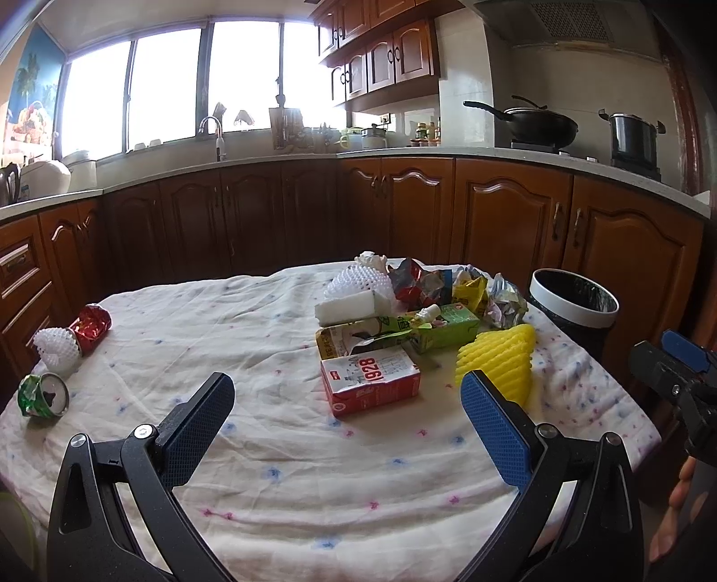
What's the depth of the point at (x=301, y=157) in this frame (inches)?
58.1 in
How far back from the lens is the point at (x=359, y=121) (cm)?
212.7 cm
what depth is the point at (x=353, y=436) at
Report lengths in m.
0.207 m
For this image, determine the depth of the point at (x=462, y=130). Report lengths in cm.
107.7 cm
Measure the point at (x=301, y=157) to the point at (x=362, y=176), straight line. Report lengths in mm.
396 mm
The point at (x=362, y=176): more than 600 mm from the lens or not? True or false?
true
